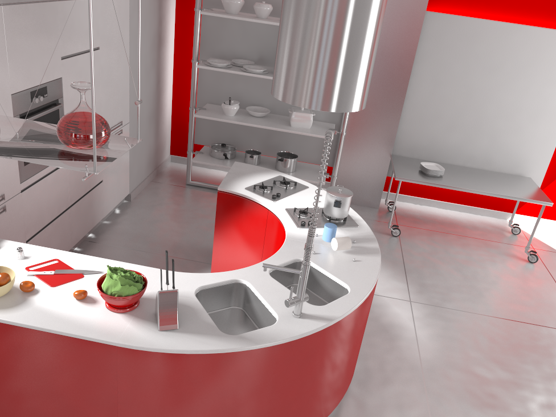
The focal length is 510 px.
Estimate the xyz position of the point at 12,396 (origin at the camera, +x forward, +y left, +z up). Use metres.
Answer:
(2.41, 1.27, -0.90)

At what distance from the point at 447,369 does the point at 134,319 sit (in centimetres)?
236

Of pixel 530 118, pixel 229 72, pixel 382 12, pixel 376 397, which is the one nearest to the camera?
pixel 382 12

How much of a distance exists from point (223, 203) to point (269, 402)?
1.72 meters

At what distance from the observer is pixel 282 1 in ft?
10.3

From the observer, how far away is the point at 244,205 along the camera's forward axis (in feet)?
12.4

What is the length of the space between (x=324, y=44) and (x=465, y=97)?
299 cm

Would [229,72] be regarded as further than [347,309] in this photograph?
Yes

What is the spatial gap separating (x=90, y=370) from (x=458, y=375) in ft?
8.28

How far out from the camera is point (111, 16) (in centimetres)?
422

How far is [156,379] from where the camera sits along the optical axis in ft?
7.38

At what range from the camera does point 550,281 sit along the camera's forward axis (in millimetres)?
4966

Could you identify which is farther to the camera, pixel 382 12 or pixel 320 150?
pixel 320 150

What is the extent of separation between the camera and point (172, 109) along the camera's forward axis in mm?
6228

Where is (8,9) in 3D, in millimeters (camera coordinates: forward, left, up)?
(2918, 1560, 1148)

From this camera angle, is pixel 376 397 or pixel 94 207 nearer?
pixel 376 397

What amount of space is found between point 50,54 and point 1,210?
1.10 meters

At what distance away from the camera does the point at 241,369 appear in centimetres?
231

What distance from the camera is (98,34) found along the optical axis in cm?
405

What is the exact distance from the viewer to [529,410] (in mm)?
3352

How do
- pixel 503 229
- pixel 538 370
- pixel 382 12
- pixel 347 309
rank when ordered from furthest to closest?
pixel 503 229 > pixel 538 370 > pixel 382 12 > pixel 347 309

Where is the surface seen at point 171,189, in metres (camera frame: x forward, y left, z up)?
(5.74, 1.21, 0.21)

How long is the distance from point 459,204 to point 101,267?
4.76 m
